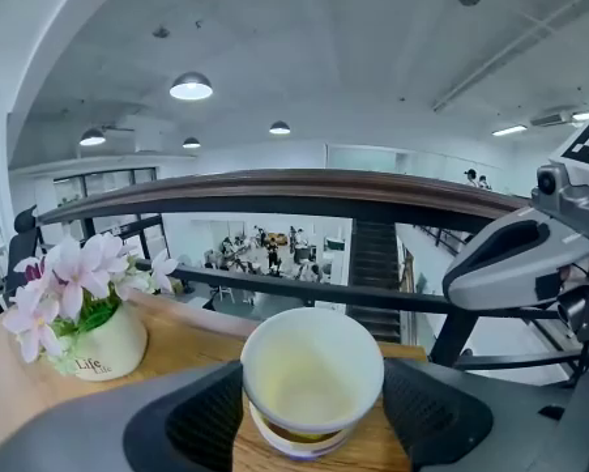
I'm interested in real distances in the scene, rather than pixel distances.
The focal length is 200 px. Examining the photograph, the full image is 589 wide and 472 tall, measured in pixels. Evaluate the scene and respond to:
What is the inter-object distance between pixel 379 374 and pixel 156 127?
6.110 m

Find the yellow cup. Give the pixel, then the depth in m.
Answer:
[312, 379], 0.087 m

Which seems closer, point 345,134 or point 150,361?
point 150,361

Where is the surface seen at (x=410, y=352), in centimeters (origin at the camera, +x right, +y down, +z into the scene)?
(17.0, 16.6, 22.7)

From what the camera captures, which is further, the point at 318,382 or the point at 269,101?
the point at 269,101

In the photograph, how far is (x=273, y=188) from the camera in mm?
341

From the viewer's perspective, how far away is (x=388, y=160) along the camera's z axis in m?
5.084

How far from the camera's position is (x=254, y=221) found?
5.368 m

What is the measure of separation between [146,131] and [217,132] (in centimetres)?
185.5

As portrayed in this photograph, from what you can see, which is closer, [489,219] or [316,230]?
[489,219]

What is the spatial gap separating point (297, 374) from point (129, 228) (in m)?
6.502

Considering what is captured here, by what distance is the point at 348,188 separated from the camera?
0.305m

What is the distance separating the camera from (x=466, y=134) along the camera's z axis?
378.1 centimetres

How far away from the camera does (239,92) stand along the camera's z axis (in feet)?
13.845

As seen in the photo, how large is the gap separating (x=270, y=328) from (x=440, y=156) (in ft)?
19.585

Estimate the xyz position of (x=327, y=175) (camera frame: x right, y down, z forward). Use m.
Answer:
(0.052, -0.099, 0.319)

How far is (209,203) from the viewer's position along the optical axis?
389 mm

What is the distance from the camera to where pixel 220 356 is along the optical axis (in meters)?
0.232
